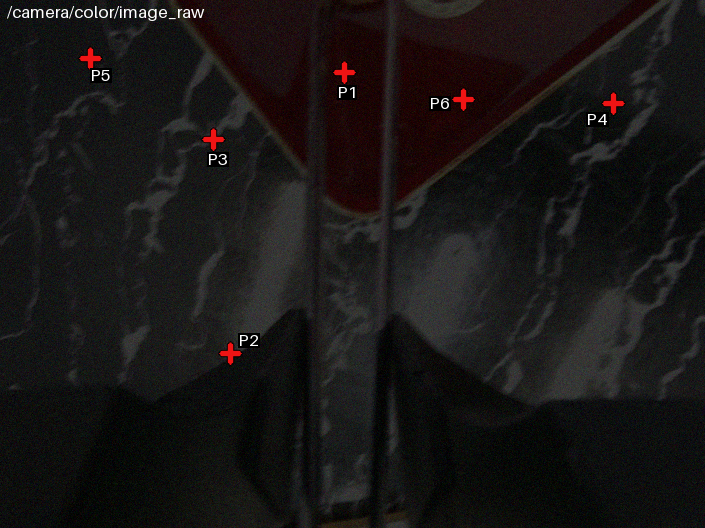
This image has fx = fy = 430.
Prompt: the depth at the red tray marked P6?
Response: approx. 221 millimeters

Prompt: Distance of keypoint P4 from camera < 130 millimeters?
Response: nope

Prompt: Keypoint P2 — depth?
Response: approx. 274 millimeters

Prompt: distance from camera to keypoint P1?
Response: approx. 222 millimeters

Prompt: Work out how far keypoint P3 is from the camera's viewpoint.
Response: approx. 239 millimeters

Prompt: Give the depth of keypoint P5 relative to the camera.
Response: approx. 233 millimeters

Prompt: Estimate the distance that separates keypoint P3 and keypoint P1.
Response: approx. 81 millimeters

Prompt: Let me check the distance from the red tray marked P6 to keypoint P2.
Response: approx. 203 millimeters

